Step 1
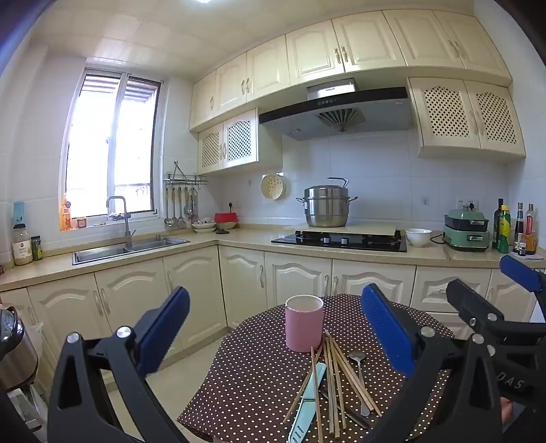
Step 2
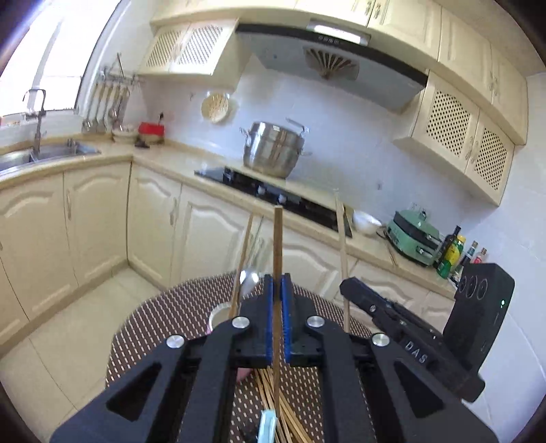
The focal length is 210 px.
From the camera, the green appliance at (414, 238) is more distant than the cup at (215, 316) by fifty-two centimetres.
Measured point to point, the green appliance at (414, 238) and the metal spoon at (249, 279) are eighty-one centimetres apart.
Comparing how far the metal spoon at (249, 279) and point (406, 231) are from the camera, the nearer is the metal spoon at (249, 279).
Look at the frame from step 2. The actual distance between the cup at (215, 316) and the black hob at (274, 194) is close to seventy-two centimetres.
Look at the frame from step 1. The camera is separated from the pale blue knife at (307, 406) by twenty-three centimetres.
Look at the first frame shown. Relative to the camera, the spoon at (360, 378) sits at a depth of twenty-eight centimetres.
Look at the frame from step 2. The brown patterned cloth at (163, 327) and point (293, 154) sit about eighty-seven centimetres from each other.
